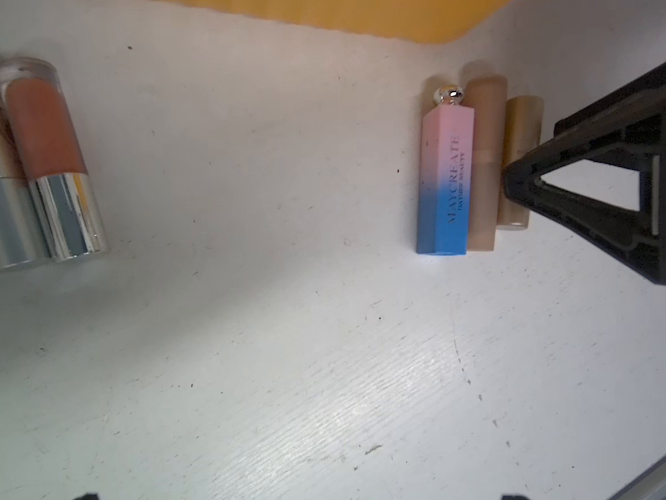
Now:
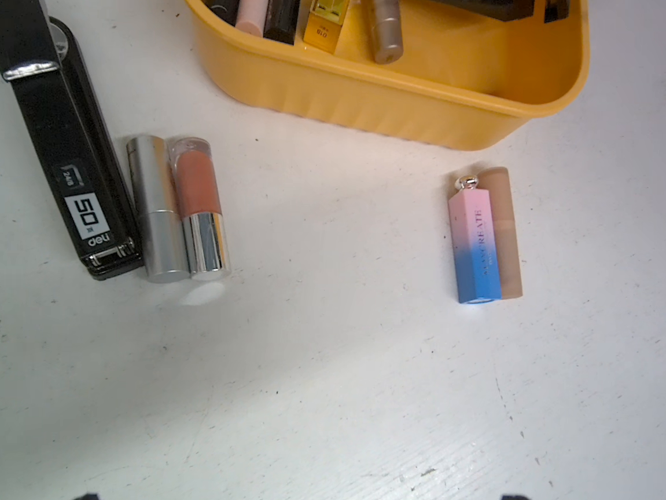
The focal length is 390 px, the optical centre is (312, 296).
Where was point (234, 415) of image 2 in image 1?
[141, 416]
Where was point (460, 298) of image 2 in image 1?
[418, 249]
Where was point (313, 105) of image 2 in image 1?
out of view
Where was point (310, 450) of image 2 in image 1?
[237, 443]
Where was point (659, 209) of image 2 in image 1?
out of view
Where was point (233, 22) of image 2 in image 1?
out of view
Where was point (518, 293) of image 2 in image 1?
[488, 247]
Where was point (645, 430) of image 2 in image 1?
[617, 376]
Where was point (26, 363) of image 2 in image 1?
out of view
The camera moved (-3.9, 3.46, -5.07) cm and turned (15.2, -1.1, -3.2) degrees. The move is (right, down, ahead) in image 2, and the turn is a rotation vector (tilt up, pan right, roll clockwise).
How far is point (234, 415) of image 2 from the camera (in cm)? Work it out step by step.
Same point in image 1: (141, 416)
Lens distortion: small, but non-square pixels can throw off triangulation
Depth by eye ≈ 22.0 cm
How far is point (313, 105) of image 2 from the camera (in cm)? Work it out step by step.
Same point in image 1: out of view, so can't triangulate
Depth by eye ≈ 24.0 cm
